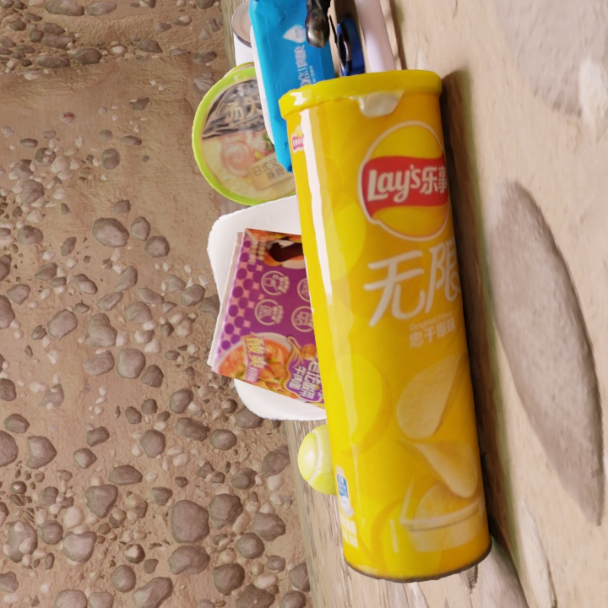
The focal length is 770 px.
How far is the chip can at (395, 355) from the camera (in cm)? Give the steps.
Edges: (359, 75), (411, 581)
Physical span across the view: about 23.0 cm
Span in pixels = sqrt((411 - 359)^2 + (581 - 75)^2) = 509 px
Depth = focal length * physical span / span in pixels = 770 * 23.0 / 509 = 34.8 cm
